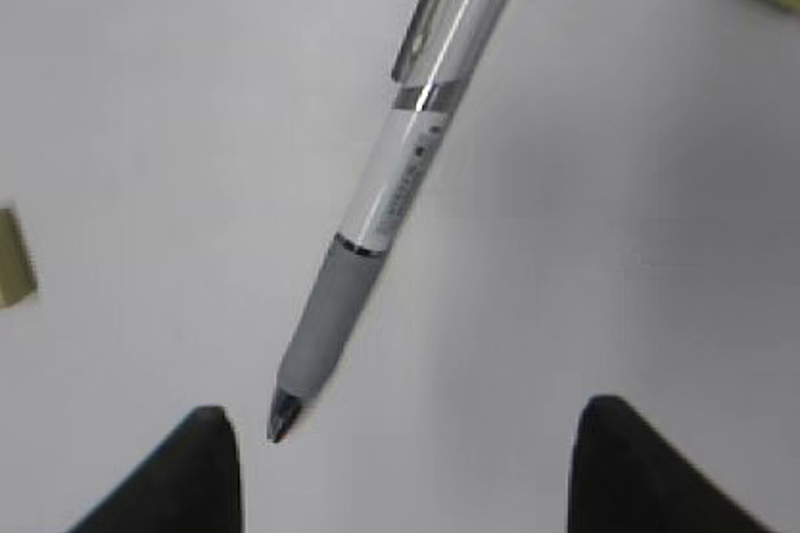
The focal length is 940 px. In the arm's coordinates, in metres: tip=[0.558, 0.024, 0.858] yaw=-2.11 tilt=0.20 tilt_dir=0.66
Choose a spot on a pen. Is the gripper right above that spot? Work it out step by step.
Pen: at (401, 186)
Going straight down, the gripper lands at: (477, 246)
Gap right in the image ≈ -0.017 m
Gap up in the image ≈ 0.014 m
Image right, in the arm's axes = (cos(yaw), sin(yaw)) = (cos(-2.11), sin(-2.11)) = (-0.513, -0.858)
Image up, in the arm's axes = (-sin(yaw), cos(yaw)) = (0.858, -0.513)
Move = gap right × image right + gap up × image up = -0.017 × (-0.513, -0.858) + 0.014 × (0.858, -0.513) = (0.021, 0.007) m
Target = tip + move = (0.558, 0.024) + (0.021, 0.007) = (0.579, 0.031) m
Length of the move = √(0.021² + 0.007²) = 0.022 m
Lined up (within 0.02 m)? 0.022 ≥ 0.02, so no
